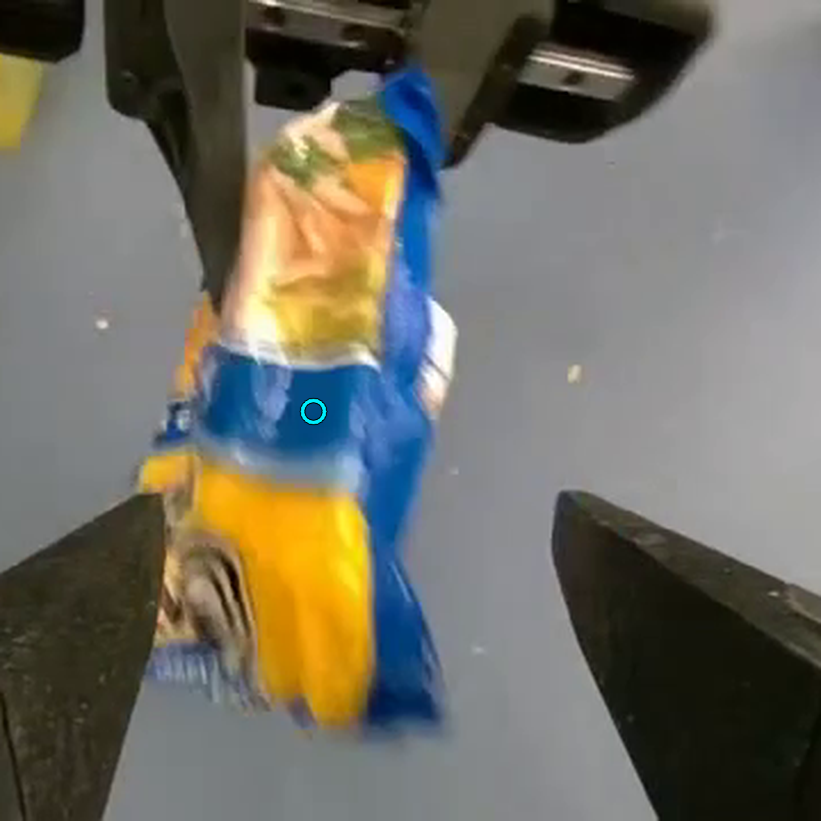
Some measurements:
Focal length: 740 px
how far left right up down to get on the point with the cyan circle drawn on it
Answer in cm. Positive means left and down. 1.0, -1.3
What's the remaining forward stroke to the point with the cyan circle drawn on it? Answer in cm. 1.4
